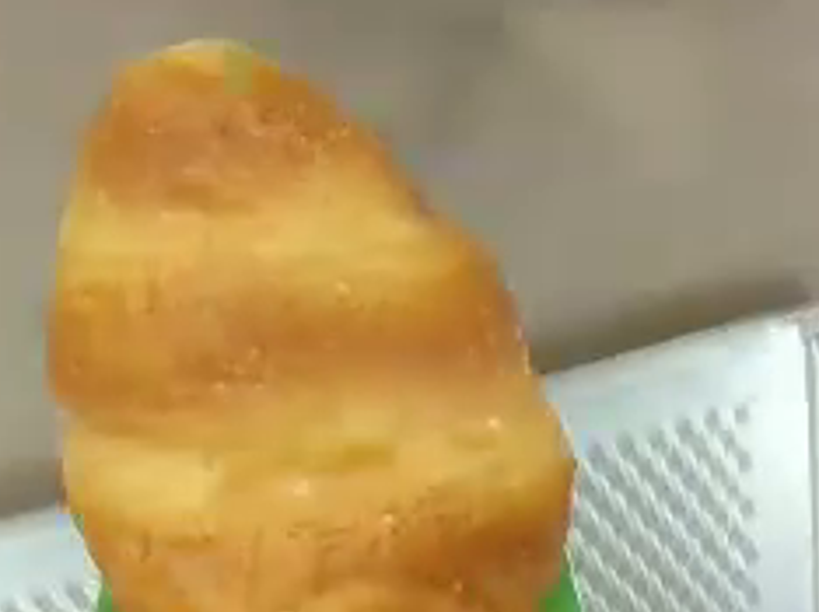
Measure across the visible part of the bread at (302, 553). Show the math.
Real size: about 4.5 cm
Opposite edges: (101, 584), (568, 513)
Size in the image = sqrt((568 - 101)^2 + (584 - 513)^2) = 472 px
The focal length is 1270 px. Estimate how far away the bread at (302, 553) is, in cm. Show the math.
Depth = focal length * real size / size in the image = 1270 * 4.5 / 472 = 12.1 cm
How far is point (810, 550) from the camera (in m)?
0.329
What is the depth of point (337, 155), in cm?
11.8
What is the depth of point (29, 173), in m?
0.262
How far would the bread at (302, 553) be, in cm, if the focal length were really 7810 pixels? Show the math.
Depth = focal length * real size / size in the image = 7810 * 4.5 / 472 = 74.5 cm
